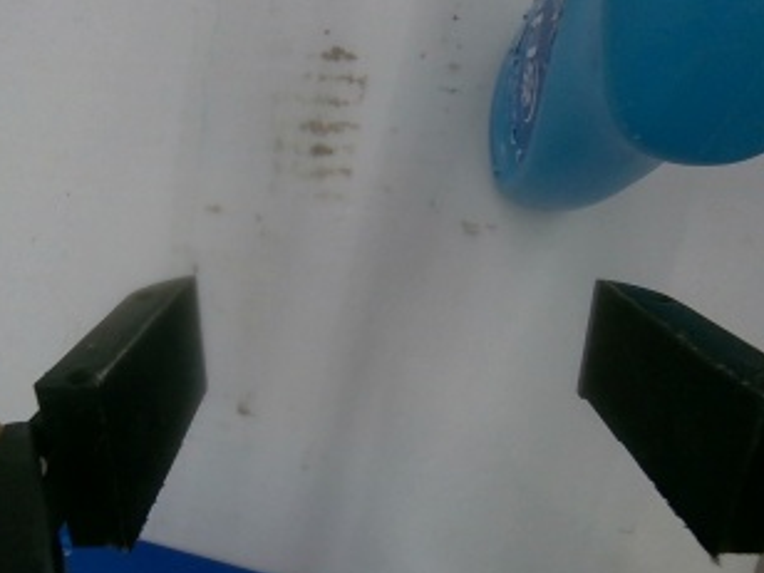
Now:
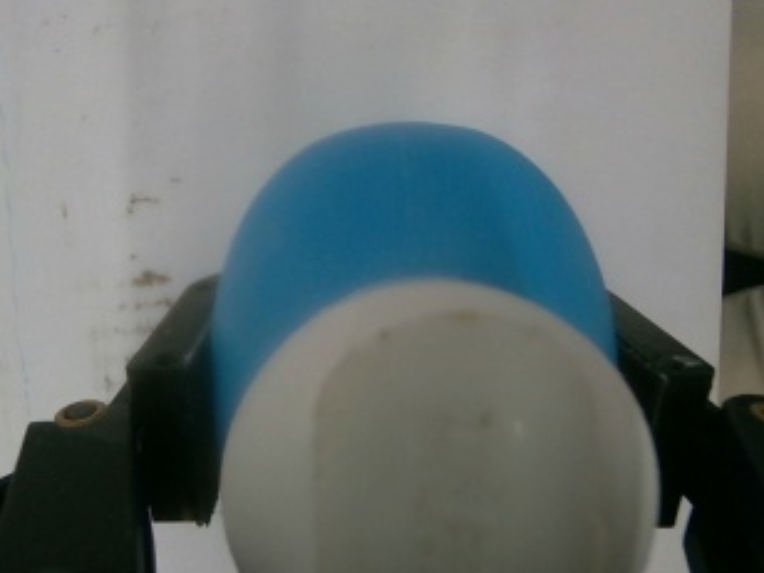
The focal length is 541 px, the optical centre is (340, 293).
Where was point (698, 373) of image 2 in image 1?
on the gripper
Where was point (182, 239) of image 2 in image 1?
[375, 23]
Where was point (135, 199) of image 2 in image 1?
out of view
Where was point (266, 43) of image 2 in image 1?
out of view
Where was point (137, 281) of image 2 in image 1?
[326, 55]
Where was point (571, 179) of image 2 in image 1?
hidden
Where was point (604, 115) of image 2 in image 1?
out of view
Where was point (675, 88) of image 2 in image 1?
out of view
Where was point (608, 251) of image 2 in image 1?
out of view
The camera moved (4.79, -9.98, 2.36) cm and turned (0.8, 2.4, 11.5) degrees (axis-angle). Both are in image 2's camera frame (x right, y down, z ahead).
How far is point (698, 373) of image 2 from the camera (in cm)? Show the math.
In image 1: it moves with the camera, so can't triangulate
Depth by eye ~ 7.5 cm
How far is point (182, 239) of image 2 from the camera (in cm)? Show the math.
In image 1: (375, 23)
Lens distortion: small
Corrected for the turn = (375, 23) rotated by (-0.8, -2.4, -11.5) degrees = (299, 33)
Parallax in y = 33 - 239 = -206 px
Pixels from centre = 33 - 293 = -260 px
Depth = (focal length * move down - pixels from centre * move ahead) / parallax = (541 * (-9.98) - (-260) * 2.36) / (-206) = (-5399.18 - (-613.6)) / (-206) = -4785.58 / (-206) = 23.2 cm
